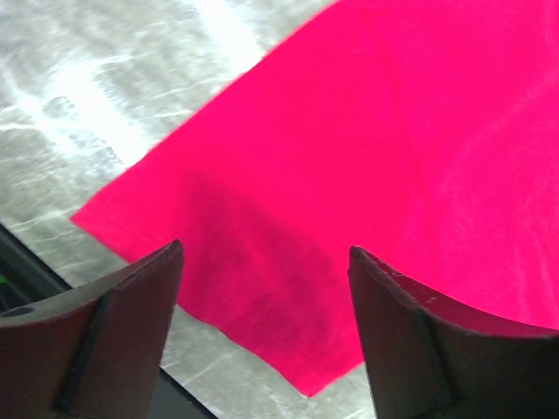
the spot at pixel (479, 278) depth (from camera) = 23 cm.
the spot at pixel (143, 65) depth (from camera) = 17 cm.
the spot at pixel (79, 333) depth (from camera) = 7 cm.
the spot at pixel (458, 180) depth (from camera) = 21 cm.
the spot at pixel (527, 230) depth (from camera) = 23 cm.
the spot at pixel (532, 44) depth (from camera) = 19 cm.
